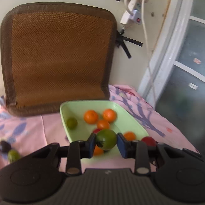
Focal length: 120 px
> How do the green tomato at <106, 139> and the tub at <124, 121> compare, which is closer to the camera?
The green tomato.
> How do pixel <152, 12> and pixel <36, 121> compare, which is closer to the camera?
Pixel <36, 121>.
> How do pixel <106, 84> and pixel <151, 132> compare, which is closer to the camera?
Pixel <151, 132>.
> How do pixel <91, 86> and pixel <150, 72> compare, which is closer to the camera?
Pixel <91, 86>.
> Checking: how far is pixel <135, 110> from my camera right now?
17.5 in.
> How far would I have to move to get from the green tomato at <106, 139> to the tub at <124, 121> in a straight line?
7.2 in.
